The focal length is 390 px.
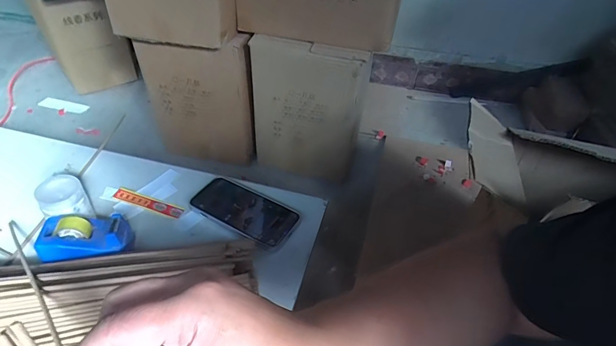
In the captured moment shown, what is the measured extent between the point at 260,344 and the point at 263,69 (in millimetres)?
932

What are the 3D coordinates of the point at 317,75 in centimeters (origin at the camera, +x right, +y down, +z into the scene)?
(2.5, -26.6, 105.5)

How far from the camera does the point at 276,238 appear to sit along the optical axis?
0.526 metres

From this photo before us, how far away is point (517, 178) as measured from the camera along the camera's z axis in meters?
0.673

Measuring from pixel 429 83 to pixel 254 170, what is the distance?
2.835 ft

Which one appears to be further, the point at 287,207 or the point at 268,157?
the point at 268,157

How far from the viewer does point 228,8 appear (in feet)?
3.349

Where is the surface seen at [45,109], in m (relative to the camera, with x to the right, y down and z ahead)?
(-1.032, -0.250, 1.518)

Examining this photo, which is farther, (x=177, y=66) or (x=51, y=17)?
(x=51, y=17)

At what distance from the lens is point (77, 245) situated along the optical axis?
0.470 metres

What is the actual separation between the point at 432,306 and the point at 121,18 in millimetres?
1068

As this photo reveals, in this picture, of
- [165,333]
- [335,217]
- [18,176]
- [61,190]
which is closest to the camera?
[165,333]

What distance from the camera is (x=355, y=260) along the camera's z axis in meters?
1.056

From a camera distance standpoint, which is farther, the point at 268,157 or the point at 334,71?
the point at 268,157

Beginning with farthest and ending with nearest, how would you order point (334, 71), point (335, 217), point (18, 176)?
point (335, 217) → point (334, 71) → point (18, 176)

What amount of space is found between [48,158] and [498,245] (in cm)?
69.2

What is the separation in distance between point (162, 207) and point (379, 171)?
2.826ft

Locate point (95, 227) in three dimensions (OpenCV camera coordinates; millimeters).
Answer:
(-273, 71, 495)

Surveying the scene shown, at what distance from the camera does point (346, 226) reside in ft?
3.769

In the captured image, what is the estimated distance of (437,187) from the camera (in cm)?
125.0

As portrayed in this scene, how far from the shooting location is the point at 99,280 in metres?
0.415

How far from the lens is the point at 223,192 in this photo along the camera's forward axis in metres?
0.583

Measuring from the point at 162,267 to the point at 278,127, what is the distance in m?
0.778
